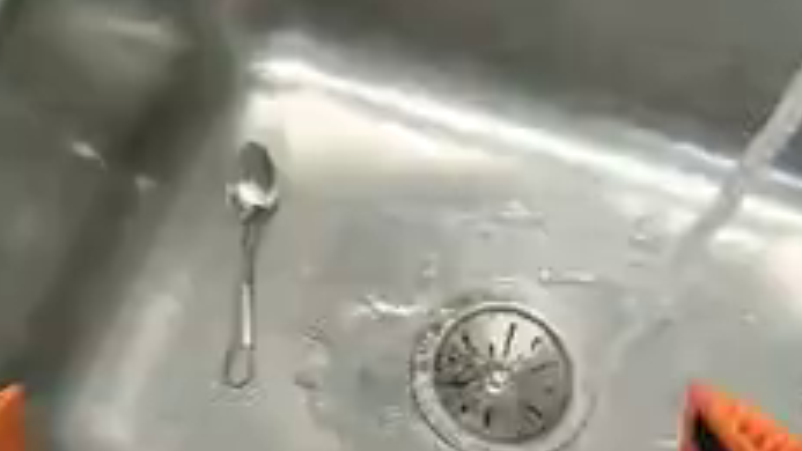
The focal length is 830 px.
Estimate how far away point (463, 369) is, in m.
0.508
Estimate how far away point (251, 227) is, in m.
0.545
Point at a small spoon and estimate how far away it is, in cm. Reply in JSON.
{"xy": [251, 192], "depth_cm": 54.5}
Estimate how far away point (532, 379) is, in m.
0.502
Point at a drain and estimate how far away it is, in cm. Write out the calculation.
Position in the image: (491, 376)
Edges: (414, 383), (574, 383)
Size in pixels = 574 - 414 = 160 px
Physical size ~ 9.6 cm
Distance = focal length * physical size / size in pixels = 830 * 9.6 / 160 = 49.8 cm
